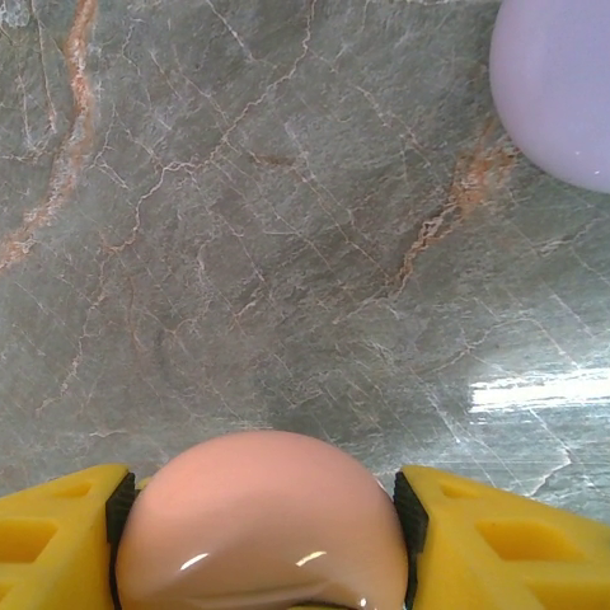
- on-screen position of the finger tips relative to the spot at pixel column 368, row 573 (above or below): Above.
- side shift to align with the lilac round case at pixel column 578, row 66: Right 4.9 cm.
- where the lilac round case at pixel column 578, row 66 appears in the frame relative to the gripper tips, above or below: Above.
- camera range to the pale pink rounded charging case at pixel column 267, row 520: 7.1 cm.
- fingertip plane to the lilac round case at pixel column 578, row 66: 1.7 cm.
